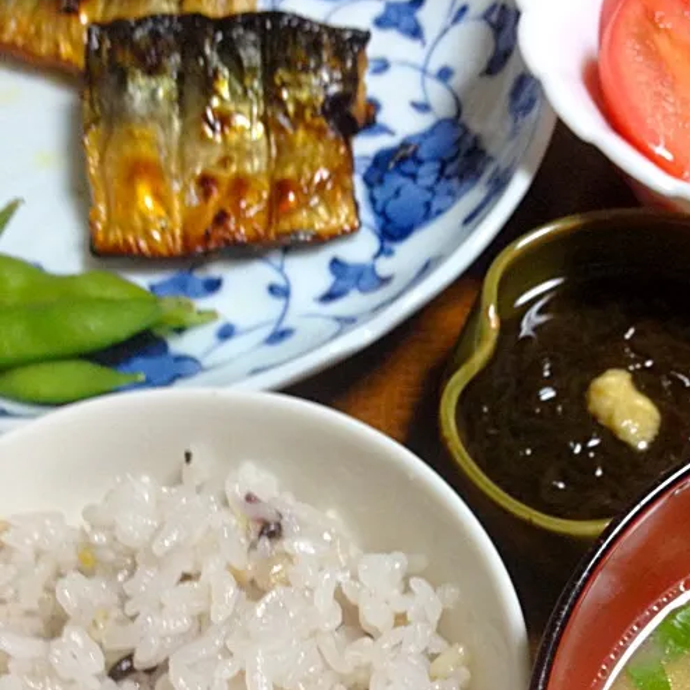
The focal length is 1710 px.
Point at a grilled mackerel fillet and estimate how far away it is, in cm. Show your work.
Pixel: (221, 131)
Edge pixels: (87, 157), (366, 106)
Size in pixels = √((366 - 87)² + (157 - 106)²) = 284 px
True size ≈ 6.8 cm
Depth = focal length · true size / size in pixels = 1710 · 6.8 / 284 = 40.9 cm
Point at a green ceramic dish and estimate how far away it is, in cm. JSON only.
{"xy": [652, 259], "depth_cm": 36.9}
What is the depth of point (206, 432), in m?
0.340
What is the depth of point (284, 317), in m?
0.394
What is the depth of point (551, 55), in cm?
37.1
